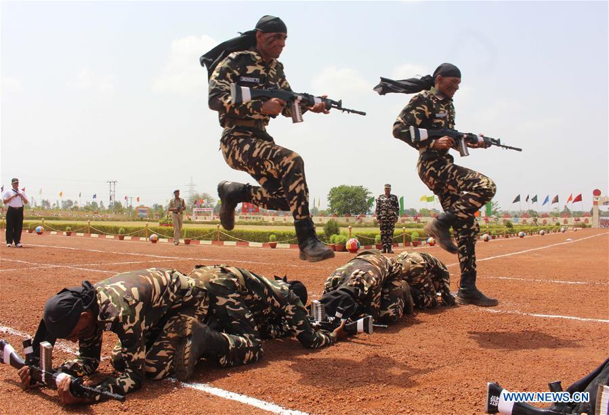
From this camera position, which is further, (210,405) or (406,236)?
(406,236)

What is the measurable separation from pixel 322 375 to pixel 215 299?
3.55ft

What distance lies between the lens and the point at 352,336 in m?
5.19

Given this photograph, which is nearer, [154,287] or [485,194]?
[154,287]

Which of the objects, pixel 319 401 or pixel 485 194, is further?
pixel 485 194

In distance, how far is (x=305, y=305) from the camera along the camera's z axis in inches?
208

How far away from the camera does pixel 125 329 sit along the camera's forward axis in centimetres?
336

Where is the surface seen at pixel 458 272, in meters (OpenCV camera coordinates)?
(3.14, 1.32, 10.24)

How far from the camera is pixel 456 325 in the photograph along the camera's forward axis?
5.70 m

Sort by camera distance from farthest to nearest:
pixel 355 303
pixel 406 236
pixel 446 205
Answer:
pixel 406 236 > pixel 446 205 > pixel 355 303

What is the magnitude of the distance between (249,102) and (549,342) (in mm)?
3748

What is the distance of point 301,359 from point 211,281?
103 centimetres

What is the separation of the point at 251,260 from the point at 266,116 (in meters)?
8.49

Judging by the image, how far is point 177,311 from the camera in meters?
3.94

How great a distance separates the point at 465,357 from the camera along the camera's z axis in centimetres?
437

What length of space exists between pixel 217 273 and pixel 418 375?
1.81m

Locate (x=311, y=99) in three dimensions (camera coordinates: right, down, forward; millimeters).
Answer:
(64, -1013, 4703)

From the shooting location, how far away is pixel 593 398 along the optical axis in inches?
96.3

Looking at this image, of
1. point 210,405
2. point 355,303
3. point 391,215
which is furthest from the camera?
point 391,215

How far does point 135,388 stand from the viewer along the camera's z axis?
348 cm

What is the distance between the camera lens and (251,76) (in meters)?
4.70

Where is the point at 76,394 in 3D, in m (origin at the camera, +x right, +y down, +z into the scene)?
(-1.46, 1.19, 3.21)

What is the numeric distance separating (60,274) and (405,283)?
6.20m
